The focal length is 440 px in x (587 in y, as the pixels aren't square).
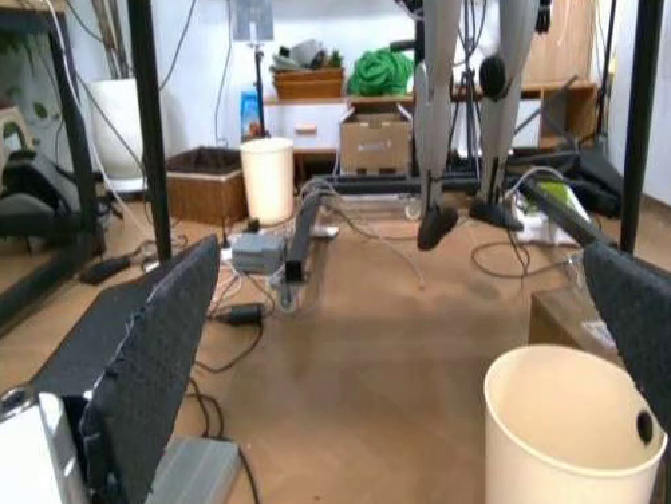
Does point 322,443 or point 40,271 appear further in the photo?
point 40,271

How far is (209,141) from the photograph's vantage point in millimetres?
2727

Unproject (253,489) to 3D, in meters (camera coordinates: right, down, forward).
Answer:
(-0.153, 0.337, 0.833)

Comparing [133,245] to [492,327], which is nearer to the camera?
[492,327]

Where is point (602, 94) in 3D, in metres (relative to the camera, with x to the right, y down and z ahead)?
(1.402, -0.619, 2.178)

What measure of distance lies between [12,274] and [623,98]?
273.6 centimetres

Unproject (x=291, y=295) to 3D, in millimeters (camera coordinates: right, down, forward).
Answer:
(-131, 98, 1334)

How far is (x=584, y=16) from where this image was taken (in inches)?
83.62

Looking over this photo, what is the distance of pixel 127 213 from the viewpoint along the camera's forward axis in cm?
227.0

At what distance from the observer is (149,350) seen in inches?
2.92

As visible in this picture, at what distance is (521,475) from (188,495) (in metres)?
0.567

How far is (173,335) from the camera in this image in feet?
0.267

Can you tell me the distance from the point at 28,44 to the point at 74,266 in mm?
1399

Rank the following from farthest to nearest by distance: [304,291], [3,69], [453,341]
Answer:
[3,69] → [304,291] → [453,341]

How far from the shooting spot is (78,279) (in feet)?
5.445

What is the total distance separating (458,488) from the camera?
2.654ft

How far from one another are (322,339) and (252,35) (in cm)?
132.9

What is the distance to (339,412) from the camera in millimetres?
1001

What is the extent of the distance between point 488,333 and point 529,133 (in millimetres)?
1443

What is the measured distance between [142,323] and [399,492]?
82.5 cm

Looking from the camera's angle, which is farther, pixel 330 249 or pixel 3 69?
pixel 3 69

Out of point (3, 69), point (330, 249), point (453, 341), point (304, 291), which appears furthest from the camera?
point (3, 69)

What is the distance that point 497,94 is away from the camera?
1216 mm
